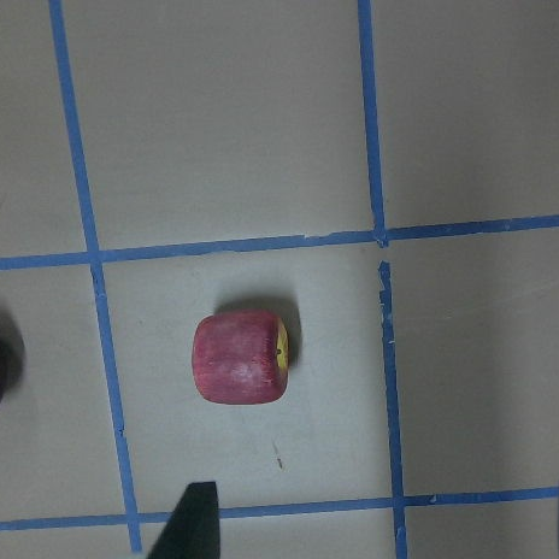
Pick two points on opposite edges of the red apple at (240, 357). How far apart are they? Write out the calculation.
Real span ~ 7.2 cm
Edge pixels: (240, 310), (240, 404)
Span in the image = 404 - 310 = 94 px
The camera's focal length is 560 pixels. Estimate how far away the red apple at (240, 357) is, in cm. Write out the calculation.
Distance from the camera = focal length * real span / span in the image = 560 * 7.2 / 94 = 42.9 cm
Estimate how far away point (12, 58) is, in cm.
44.0
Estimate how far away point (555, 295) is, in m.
0.467
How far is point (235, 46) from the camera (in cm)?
43.7
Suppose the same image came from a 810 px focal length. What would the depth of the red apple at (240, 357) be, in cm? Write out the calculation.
Distance from the camera = focal length * real span / span in the image = 810 * 7.2 / 94 = 62.0 cm
